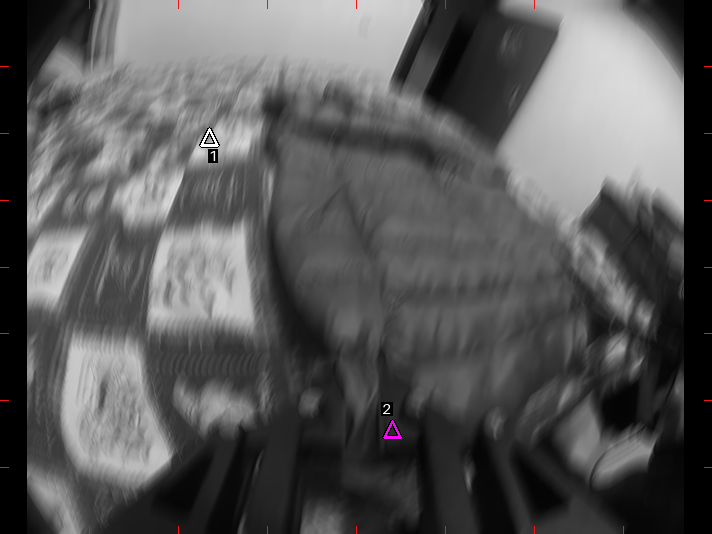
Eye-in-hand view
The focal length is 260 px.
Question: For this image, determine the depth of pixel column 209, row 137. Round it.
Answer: ~29 cm.

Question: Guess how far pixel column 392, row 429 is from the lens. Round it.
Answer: ~7 cm.

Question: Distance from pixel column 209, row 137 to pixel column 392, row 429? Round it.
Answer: ~39 cm.

